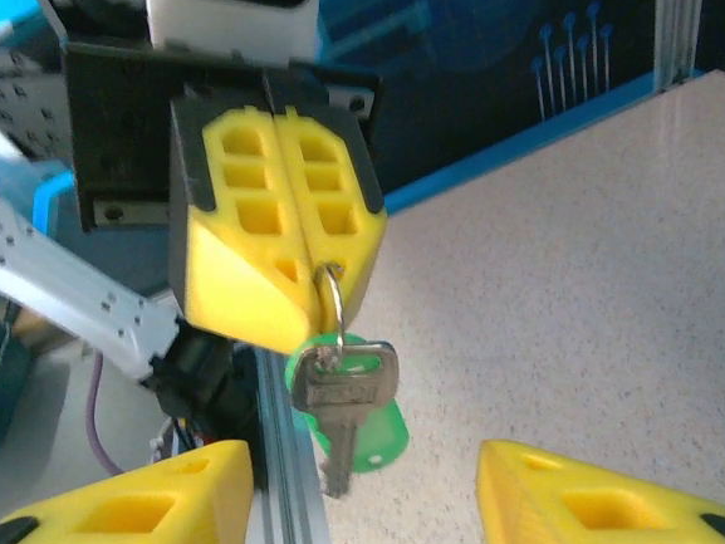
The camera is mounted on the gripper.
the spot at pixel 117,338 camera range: 43.9cm
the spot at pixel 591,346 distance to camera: 48.2cm
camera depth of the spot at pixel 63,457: 62.5cm
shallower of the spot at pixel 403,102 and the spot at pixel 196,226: The spot at pixel 196,226
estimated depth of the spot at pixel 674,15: 72.3cm
